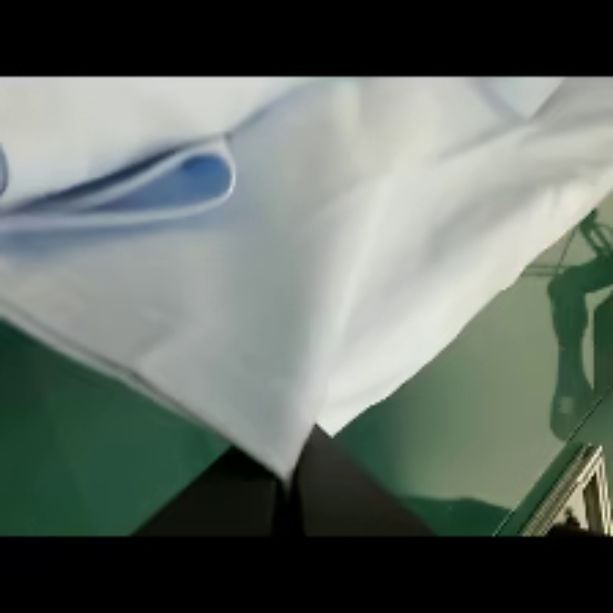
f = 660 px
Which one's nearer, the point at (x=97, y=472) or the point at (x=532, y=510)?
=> Of the point at (x=97, y=472) and the point at (x=532, y=510), the lower depth value goes to the point at (x=97, y=472).
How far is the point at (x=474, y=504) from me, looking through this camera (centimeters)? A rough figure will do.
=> The point at (x=474, y=504) appears at a camera distance of 55 cm.
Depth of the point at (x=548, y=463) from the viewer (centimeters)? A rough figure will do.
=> The depth at the point at (x=548, y=463) is 64 cm.
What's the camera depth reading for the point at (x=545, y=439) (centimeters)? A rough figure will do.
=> The picture puts the point at (x=545, y=439) at a depth of 64 cm.
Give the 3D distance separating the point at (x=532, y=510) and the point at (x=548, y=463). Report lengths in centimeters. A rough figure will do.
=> The point at (x=548, y=463) lies at a distance from the point at (x=532, y=510) of about 5 cm.
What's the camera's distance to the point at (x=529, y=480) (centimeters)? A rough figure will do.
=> The distance between the lens and the point at (x=529, y=480) is 62 cm.
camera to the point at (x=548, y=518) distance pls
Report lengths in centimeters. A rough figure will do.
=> Measured from the camera, the point at (x=548, y=518) is 65 cm away.
